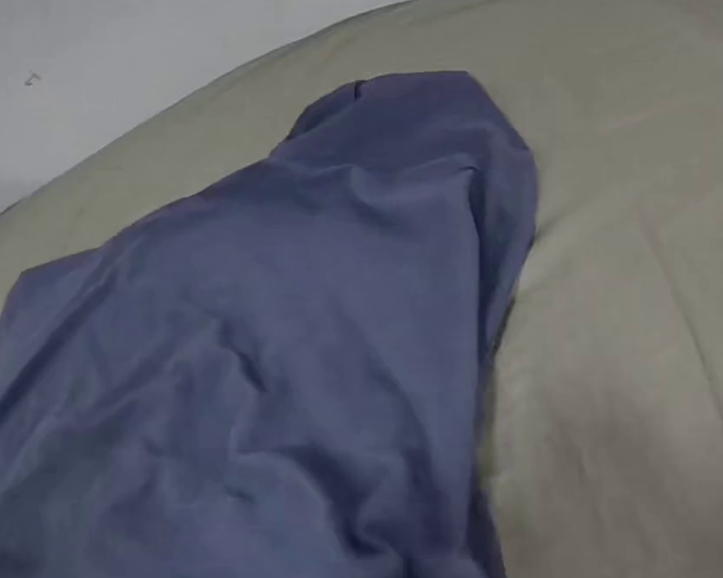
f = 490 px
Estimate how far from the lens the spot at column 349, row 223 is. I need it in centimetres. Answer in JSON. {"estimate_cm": 28.3}
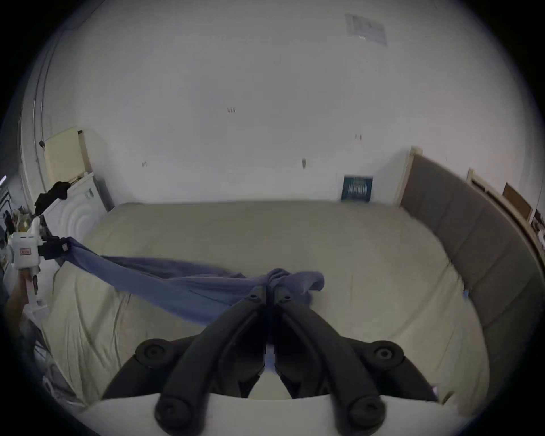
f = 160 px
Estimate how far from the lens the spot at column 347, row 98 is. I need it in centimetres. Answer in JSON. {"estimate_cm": 55.4}
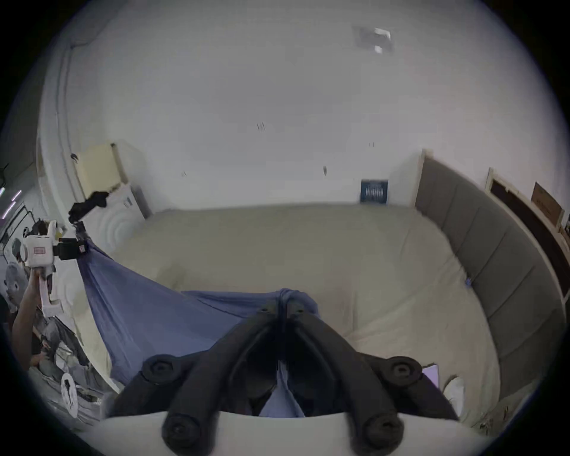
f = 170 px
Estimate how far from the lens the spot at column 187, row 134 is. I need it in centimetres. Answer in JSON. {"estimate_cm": 87.6}
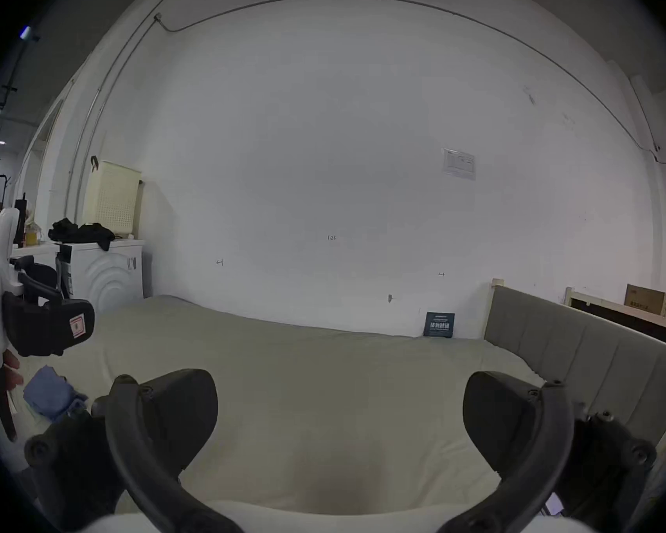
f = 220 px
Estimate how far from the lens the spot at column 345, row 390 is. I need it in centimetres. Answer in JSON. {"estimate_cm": 60.5}
